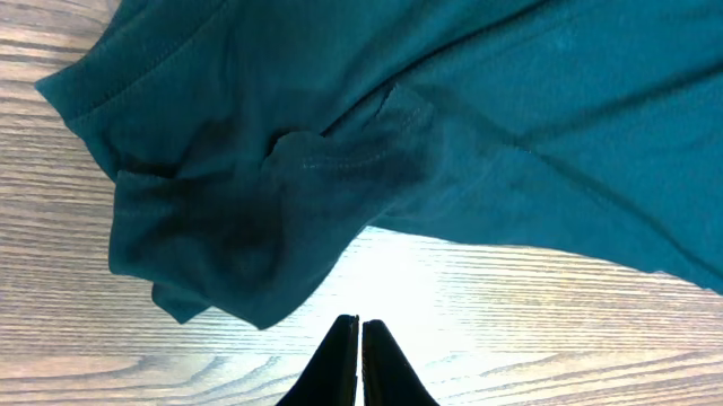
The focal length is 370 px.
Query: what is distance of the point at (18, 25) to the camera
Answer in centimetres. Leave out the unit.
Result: 13.5
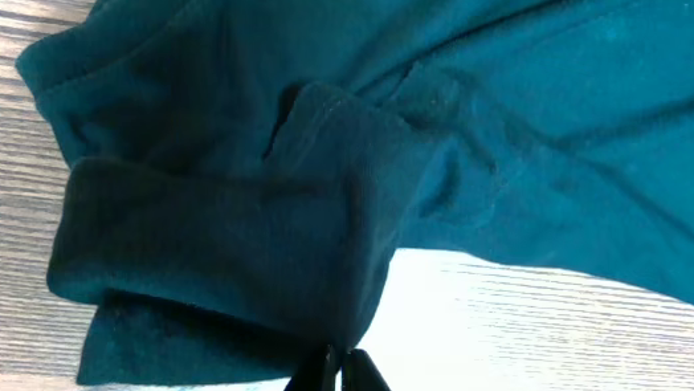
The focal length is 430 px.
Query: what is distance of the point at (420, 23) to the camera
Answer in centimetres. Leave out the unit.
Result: 15.6
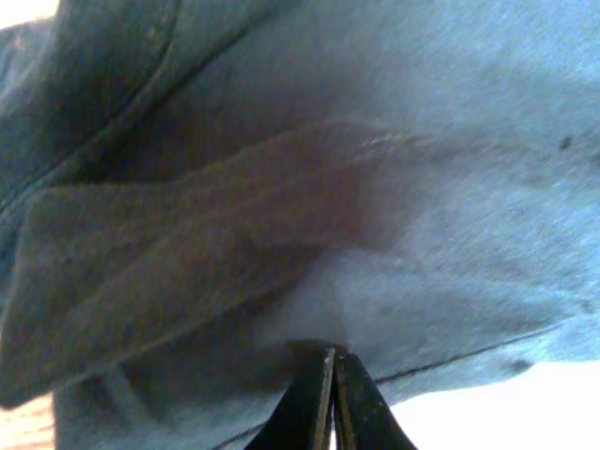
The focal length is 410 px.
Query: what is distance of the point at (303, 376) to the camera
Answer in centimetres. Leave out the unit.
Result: 7.7
